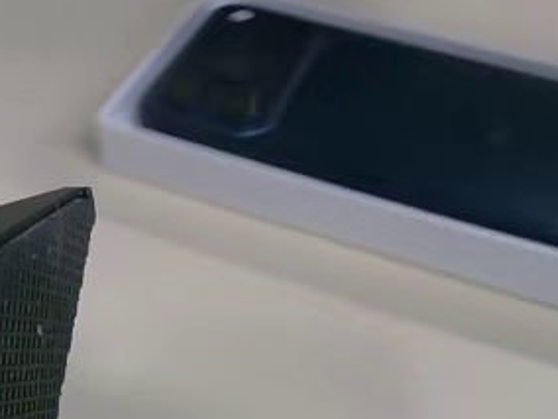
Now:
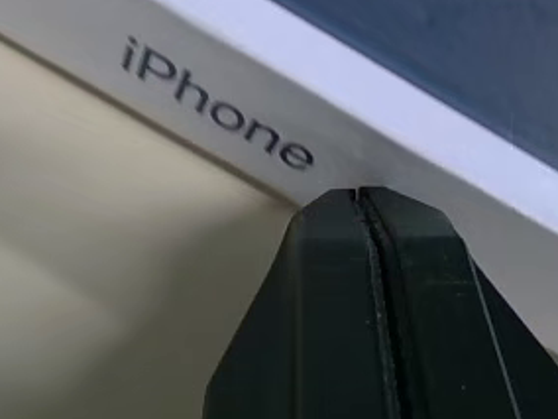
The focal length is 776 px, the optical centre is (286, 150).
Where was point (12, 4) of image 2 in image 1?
[265, 192]
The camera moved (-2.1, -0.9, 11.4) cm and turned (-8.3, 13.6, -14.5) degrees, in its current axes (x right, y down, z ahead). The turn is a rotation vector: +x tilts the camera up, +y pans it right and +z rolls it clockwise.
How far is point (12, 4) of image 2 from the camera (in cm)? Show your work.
In image 1: (265, 192)
Lens distortion: small
Corrected for the turn = (265, 192) rotated by (8.3, -13.6, 14.5) degrees = (81, 49)
Parallax in x = 81 − 12 = 69 px
Pixels from centre = 81 − 286 = -205 px
Depth = (focal length × move right − pixels from centre × move ahead) / parallax = (776 × (-2.1) − (-205) × 11.4) / 69 = (-1629.6 − (-2337)) / 69 = 707.4 / 69 = 10.3 cm
